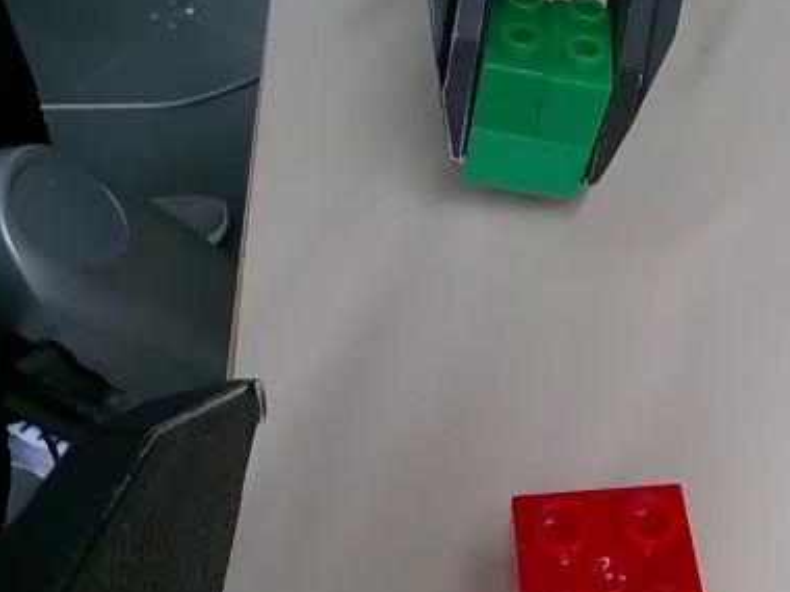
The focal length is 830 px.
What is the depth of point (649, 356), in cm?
20.0
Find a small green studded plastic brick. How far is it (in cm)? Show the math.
Pixel: (576, 98)
Edges: (550, 67), (612, 75)
Apparent size = √((612 - 550)² + (75 - 67)²) = 63 px
Real size ≈ 1.4 cm
Depth = focal length × real size / apparent size = 830 × 1.4 / 63 = 18.4 cm
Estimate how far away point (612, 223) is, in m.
0.220
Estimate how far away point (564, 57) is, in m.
0.185
